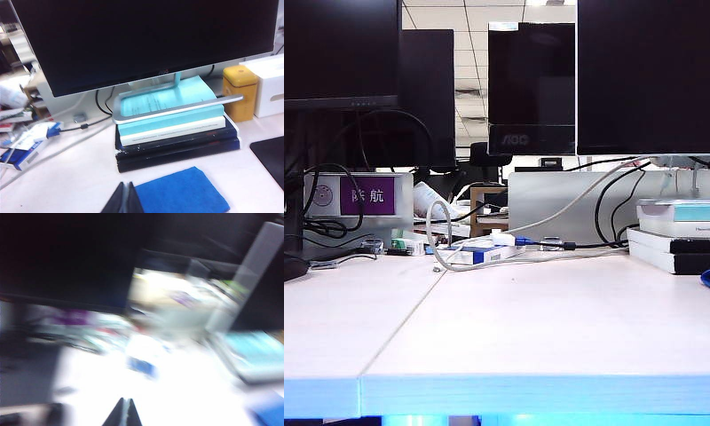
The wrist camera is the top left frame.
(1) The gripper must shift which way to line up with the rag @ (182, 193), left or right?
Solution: I'm going with right.
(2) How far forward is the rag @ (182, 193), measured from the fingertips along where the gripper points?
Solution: The rag @ (182, 193): 186 millimeters.
